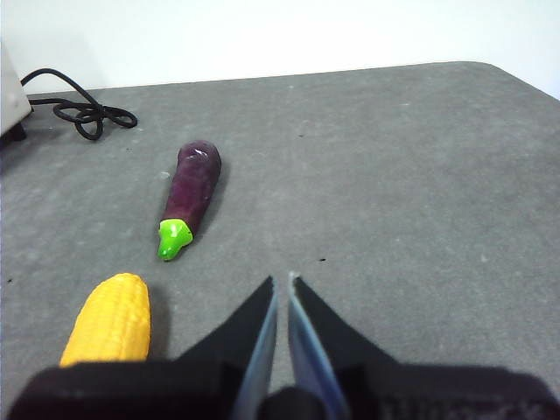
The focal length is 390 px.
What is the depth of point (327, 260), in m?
0.31
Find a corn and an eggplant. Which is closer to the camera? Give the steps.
Corn: pixel (111, 327), depth ~ 21.7 cm
Eggplant: pixel (199, 162), depth ~ 37.9 cm
Comparison: 21.7 < 37.9
Closer: corn
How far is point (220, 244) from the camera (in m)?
0.34
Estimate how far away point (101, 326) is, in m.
0.22
